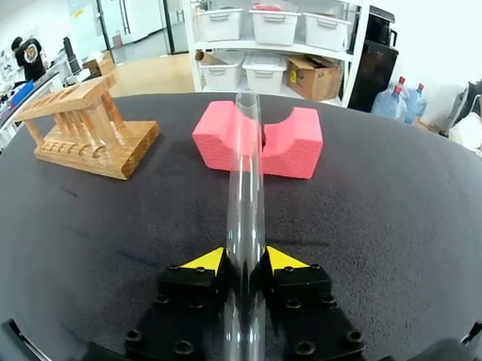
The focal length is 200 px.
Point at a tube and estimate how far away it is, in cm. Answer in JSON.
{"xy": [245, 245], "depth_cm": 10.2}
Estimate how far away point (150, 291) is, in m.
0.098
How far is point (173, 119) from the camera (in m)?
0.206
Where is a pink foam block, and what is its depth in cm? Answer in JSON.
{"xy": [293, 140], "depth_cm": 12.8}
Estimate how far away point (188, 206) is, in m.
0.138
